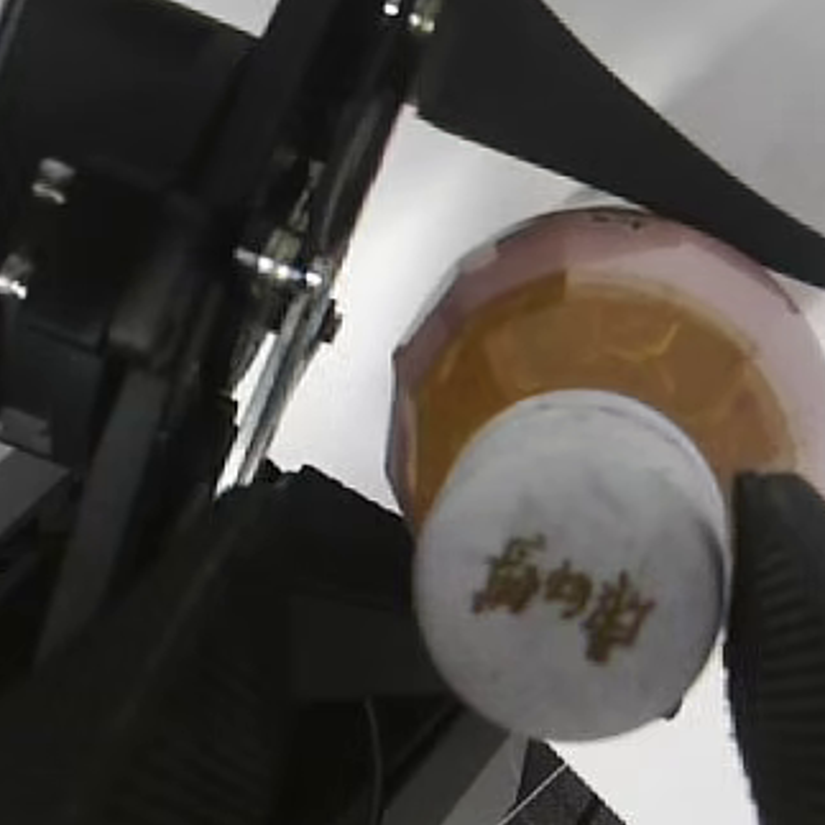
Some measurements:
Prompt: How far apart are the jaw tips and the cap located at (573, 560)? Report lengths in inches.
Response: 0.3 inches.

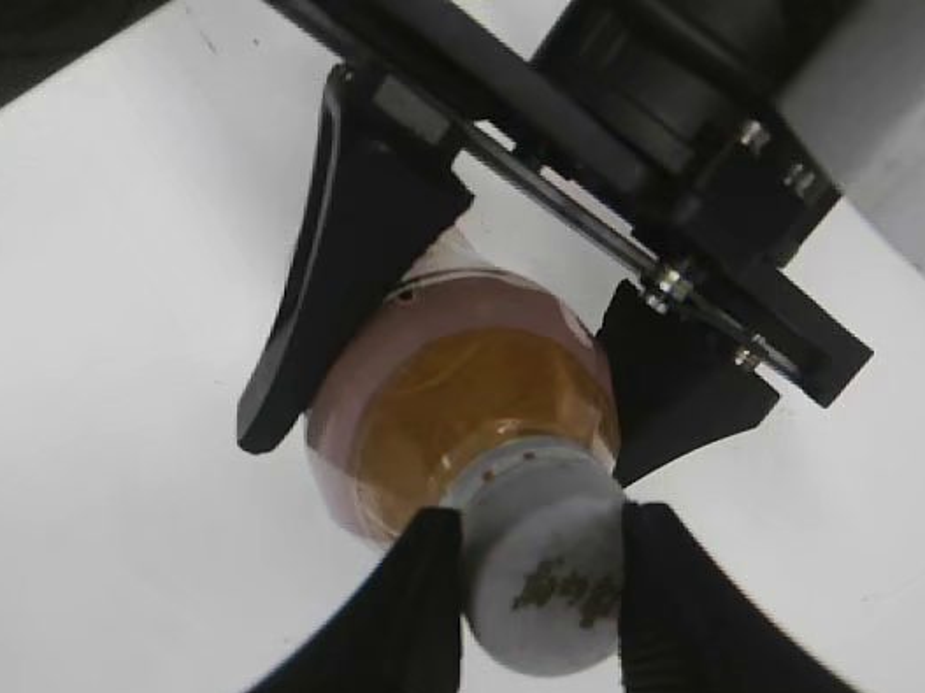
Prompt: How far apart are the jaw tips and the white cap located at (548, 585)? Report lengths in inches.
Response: 0.1 inches.

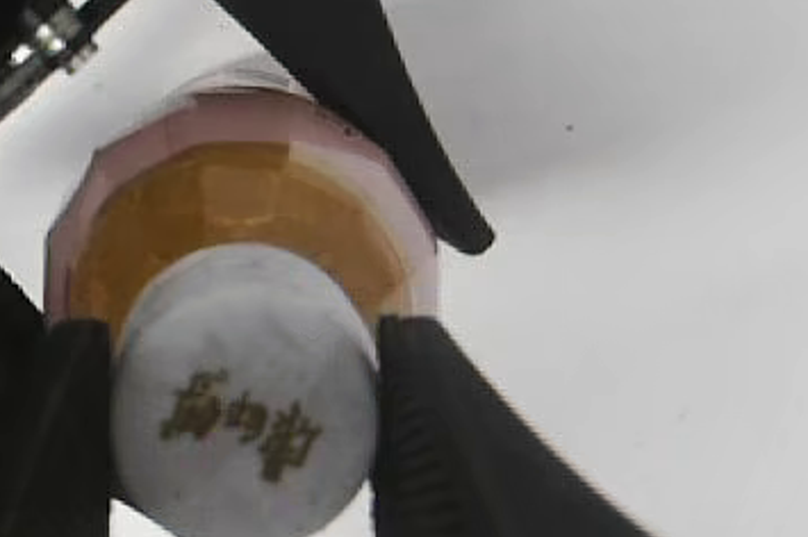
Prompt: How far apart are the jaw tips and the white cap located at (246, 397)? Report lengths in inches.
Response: 0.3 inches.

